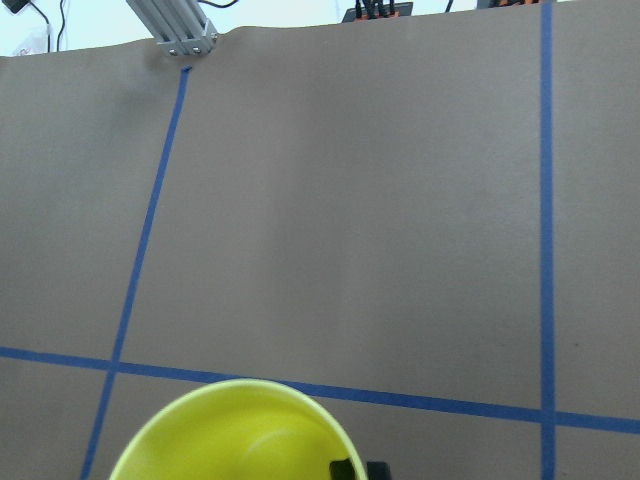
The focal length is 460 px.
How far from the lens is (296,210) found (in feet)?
1.547

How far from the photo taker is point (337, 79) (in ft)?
1.696

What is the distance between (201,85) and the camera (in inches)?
21.99

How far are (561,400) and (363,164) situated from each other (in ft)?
0.897

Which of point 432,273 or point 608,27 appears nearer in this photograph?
point 432,273

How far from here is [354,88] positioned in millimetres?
508

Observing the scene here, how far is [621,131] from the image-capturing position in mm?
425

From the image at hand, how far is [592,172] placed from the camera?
0.418m

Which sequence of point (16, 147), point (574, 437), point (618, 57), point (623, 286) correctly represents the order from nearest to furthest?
point (574, 437) < point (623, 286) < point (618, 57) < point (16, 147)

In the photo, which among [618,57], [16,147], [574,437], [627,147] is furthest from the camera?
[16,147]

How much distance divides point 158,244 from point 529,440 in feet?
1.287

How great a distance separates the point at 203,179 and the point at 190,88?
0.131 metres

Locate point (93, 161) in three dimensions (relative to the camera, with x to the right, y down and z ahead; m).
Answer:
(-0.274, -0.093, 0.556)

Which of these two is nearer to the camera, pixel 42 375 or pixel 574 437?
pixel 574 437

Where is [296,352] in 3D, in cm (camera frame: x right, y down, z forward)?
(-2.2, 10.4, 42.1)

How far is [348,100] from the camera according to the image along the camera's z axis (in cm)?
50.4

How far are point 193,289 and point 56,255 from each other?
0.591 ft

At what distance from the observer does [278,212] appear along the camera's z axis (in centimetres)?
47.5

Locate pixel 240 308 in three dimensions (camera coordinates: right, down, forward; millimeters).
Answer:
(-77, 68, 448)

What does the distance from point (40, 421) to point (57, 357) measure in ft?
0.202

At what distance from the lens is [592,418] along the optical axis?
353 millimetres

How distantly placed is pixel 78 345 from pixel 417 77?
452 mm
